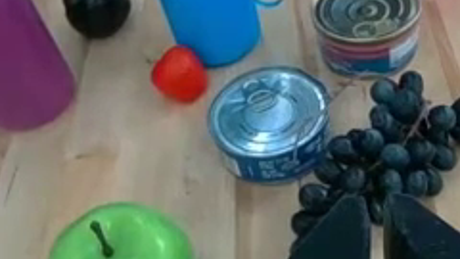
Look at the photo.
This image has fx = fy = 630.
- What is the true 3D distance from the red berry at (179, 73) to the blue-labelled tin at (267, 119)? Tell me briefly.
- It comes to 9.2 cm.
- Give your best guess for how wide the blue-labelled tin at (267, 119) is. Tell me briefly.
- I'd say 8.0 cm.
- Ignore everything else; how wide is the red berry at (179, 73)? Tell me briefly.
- Around 3.9 cm, I'd say.
